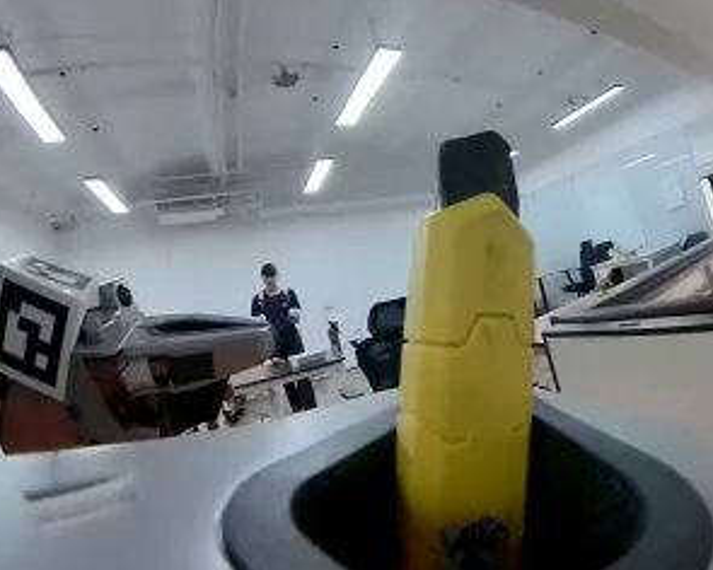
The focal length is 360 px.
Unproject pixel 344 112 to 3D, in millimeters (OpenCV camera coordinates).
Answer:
(-173, -1539, 3154)

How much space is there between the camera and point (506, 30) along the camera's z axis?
3157 mm

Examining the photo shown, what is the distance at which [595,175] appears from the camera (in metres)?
4.63

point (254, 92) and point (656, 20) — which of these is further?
point (254, 92)

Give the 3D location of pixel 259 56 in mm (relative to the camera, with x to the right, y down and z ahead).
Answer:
(-1092, -2193, 3343)

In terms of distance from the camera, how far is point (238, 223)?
20.421 ft

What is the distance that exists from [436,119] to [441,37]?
2.01m

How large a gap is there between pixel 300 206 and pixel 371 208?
122.5cm

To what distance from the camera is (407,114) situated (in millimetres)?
5014

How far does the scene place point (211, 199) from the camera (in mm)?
5764

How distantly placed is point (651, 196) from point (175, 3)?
584.8 cm

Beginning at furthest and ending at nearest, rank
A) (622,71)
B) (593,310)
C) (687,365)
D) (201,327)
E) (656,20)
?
(622,71), (656,20), (593,310), (687,365), (201,327)

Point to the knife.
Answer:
(465, 409)

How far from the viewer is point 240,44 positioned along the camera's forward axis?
9.266 ft

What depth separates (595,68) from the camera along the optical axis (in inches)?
150.17

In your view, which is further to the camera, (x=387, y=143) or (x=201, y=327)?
(x=387, y=143)

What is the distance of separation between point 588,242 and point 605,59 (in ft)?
9.39

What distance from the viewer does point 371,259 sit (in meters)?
6.56
